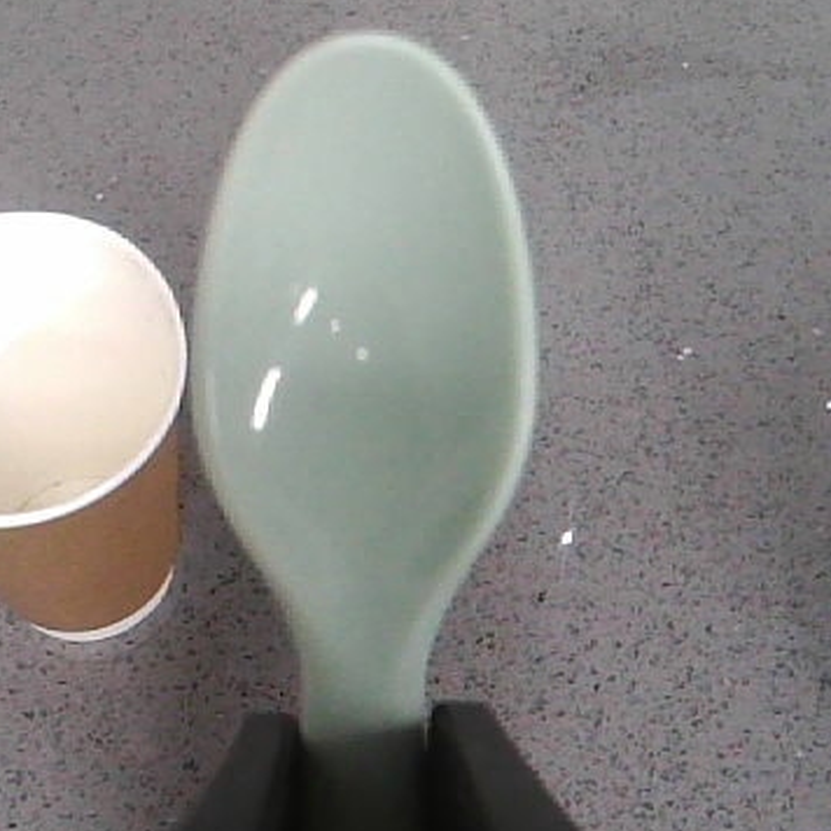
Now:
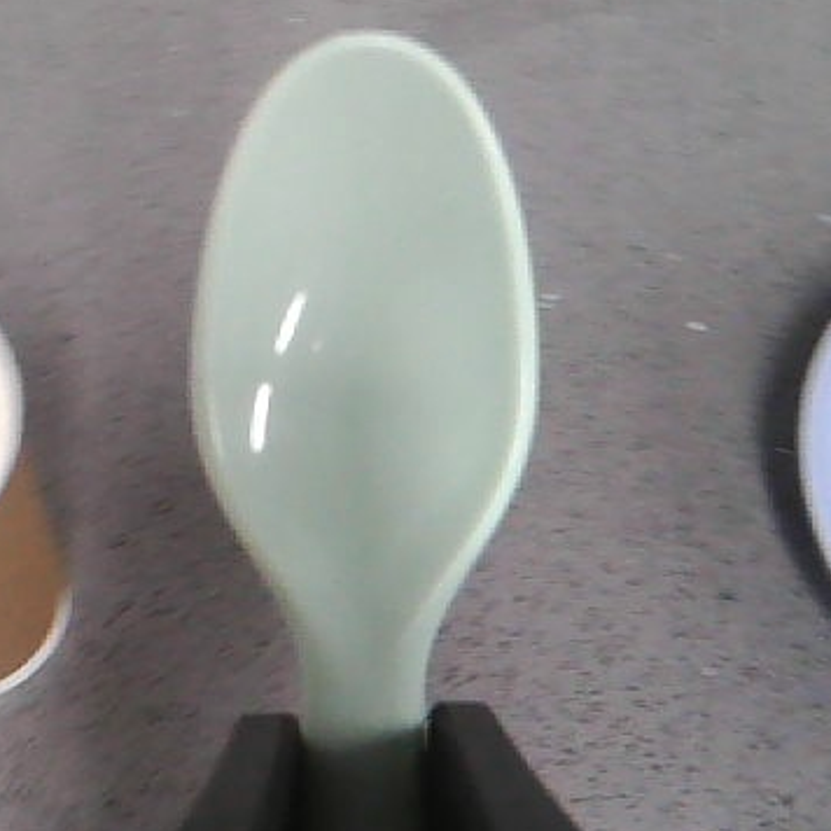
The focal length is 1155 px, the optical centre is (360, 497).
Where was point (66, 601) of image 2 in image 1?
[176, 563]
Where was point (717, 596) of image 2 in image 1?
[819, 680]
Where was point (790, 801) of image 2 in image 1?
out of view
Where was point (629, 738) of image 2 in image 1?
[710, 805]
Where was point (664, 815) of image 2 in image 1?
out of view
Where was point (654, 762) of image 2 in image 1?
out of view
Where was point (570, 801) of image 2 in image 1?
out of view
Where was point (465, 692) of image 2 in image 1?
[553, 726]
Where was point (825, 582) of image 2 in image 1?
out of view
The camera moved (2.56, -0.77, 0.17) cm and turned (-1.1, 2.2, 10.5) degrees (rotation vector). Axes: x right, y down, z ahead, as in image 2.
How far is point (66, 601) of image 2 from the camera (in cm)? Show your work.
Same point in image 1: (176, 563)
Lens distortion: small
Corrected for the turn = (176, 563) rotated by (1.1, -2.2, -10.5) degrees = (144, 578)
Parallax in x = 144 − 66 = 78 px
Pixels from centre = 144 − 360 = -216 px
Depth = (focal length × move right − pixels from centre × move ahead) / parallax = (1155 × 2.56 − (-216) × 0.17) / 78 = (2956.8 − (-36.72)) / 78 = 2993.52 / 78 = 38.4 cm
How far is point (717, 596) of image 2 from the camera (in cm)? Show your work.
Same point in image 1: (819, 680)
Lens distortion: small
Corrected for the turn = (819, 680) rotated by (1.1, -2.2, -10.5) degrees = (791, 574)
Parallax in x = 791 − 717 = 74 px
Pixels from centre = 791 − 360 = 431 px
Depth = (focal length × move right − pixels from centre × move ahead) / parallax = (1155 × 2.56 − 431 × 0.17) / 74 = (2956.8 − 73.27) / 74 = 2883.53 / 74 = 39.0 cm
